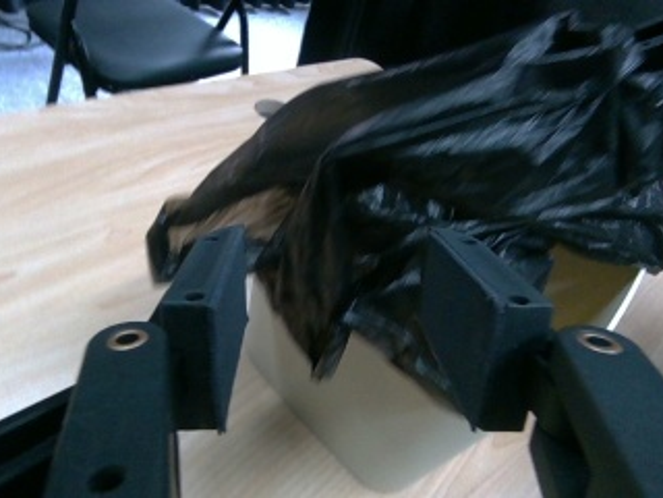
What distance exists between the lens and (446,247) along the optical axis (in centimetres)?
9.5

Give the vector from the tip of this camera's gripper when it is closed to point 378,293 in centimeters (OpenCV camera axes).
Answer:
(1.5, 0.7, 3.8)

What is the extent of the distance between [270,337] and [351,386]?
6.1cm

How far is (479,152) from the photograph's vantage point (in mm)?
149

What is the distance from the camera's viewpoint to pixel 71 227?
326 mm

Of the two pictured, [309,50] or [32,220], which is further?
[309,50]

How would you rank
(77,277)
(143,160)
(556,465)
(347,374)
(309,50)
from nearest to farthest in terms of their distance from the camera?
(556,465) → (347,374) → (77,277) → (143,160) → (309,50)

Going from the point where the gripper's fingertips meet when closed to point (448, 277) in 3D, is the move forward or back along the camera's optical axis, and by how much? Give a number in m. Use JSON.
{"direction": "back", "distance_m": 0.020}

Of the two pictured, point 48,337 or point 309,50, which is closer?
point 48,337

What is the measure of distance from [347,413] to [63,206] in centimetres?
26.9

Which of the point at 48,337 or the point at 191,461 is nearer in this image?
the point at 191,461

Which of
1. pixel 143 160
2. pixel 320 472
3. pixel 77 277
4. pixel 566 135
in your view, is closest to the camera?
pixel 566 135

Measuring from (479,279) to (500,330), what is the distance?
0.42 inches

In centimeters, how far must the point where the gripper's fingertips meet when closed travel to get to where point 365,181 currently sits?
4.7

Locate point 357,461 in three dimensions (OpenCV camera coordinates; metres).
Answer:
(0.014, 0.118, 0.251)

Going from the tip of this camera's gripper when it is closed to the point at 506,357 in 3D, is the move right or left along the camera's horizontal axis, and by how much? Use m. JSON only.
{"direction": "right", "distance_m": 0.029}

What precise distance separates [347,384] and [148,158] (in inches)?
11.46

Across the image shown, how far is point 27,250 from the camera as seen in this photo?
0.987ft

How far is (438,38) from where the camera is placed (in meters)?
1.488

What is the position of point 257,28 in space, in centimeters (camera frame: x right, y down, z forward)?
(-37.2, -111.3, 223.8)

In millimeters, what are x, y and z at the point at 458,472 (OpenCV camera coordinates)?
(77, 136, 280)

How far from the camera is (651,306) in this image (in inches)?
17.87

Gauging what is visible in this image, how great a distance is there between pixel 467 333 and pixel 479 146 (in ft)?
0.273

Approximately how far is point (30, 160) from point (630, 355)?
0.429 m

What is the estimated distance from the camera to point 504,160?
151 millimetres

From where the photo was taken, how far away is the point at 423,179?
0.488 ft

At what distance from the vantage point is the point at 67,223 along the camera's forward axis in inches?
12.87
